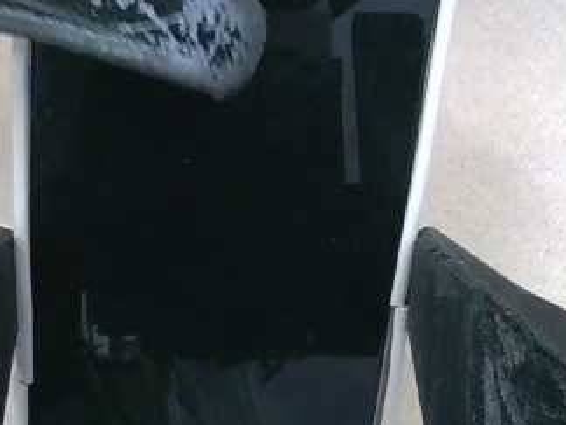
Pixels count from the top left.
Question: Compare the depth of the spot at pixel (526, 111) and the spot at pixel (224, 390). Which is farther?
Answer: The spot at pixel (526, 111) is farther.

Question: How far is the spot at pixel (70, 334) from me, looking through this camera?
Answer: Looks like 138 mm.

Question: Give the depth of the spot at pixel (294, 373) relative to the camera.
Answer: Approximately 145 mm.

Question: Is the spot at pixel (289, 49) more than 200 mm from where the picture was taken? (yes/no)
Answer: No.

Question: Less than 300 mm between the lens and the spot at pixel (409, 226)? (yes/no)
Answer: Yes.

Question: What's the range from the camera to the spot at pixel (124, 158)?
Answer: 130 mm or so.

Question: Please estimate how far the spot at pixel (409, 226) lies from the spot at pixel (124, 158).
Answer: They're about 52 mm apart.

